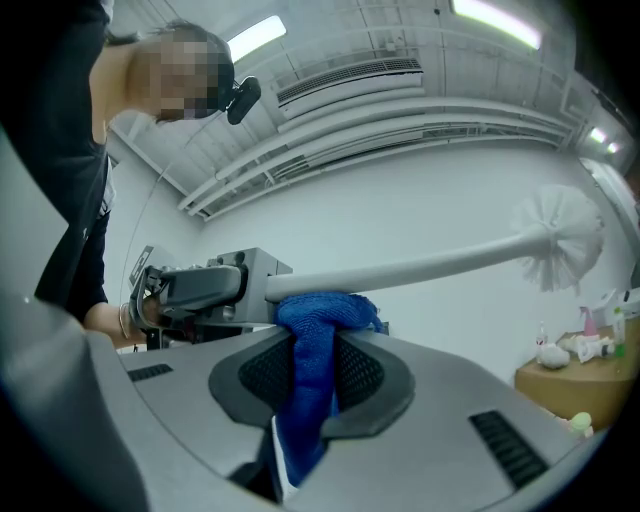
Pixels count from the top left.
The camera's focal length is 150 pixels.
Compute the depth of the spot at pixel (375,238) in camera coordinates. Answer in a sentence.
The camera is separated from the spot at pixel (375,238) by 39.2 inches.
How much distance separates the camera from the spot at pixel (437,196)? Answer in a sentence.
Looking through the camera, the spot at pixel (437,196) is about 37.2 inches away.
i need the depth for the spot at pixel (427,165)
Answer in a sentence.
The camera's distance to the spot at pixel (427,165) comes out to 43.2 inches.
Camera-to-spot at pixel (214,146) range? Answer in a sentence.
Along the camera's viewing axis, the spot at pixel (214,146) is 54.3 inches out.
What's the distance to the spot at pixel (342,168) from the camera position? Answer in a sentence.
Along the camera's viewing axis, the spot at pixel (342,168) is 57.1 inches out.
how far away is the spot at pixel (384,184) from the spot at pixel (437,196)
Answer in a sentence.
The Euclidean distance from the spot at pixel (437,196) to the spot at pixel (384,184) measures 17.4 inches.
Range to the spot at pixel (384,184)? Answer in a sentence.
The estimated depth of the spot at pixel (384,184) from the camera is 46.1 inches.
